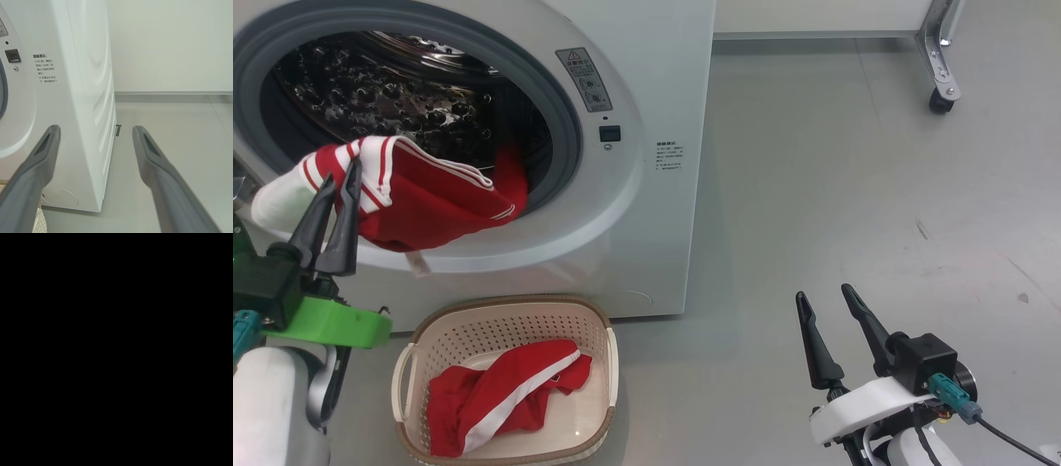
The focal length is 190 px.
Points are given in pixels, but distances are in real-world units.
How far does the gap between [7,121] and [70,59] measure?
207mm

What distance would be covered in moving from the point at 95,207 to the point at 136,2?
0.764 metres

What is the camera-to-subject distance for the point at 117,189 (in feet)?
2.015

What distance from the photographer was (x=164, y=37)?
0.830 meters

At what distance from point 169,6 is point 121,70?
31.1cm

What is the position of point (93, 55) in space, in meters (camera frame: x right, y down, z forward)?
(-0.058, -0.146, 0.444)

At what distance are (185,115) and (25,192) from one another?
3.119 feet

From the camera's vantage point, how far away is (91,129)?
420 millimetres

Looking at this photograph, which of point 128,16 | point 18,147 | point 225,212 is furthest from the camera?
point 128,16

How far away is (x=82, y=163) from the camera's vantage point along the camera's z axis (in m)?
0.397

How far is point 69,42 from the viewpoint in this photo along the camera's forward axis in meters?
0.287

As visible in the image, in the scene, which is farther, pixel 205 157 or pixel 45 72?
pixel 205 157

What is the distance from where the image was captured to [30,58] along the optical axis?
26.9 cm

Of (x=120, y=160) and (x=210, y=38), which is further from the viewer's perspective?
(x=210, y=38)

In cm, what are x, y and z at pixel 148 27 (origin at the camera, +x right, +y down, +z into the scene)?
(12.7, -37.2, 81.3)

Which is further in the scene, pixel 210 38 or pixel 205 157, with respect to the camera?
pixel 210 38

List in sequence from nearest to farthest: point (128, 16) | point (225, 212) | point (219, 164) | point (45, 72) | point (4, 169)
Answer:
point (45, 72) < point (4, 169) < point (225, 212) < point (219, 164) < point (128, 16)

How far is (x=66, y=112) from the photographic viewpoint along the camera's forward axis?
0.320 meters

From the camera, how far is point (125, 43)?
33.54 inches

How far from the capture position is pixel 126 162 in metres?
0.712

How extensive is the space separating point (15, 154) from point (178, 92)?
814 mm

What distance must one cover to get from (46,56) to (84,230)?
0.476m

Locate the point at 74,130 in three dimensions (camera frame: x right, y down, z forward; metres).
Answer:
(-0.082, 0.026, 0.343)
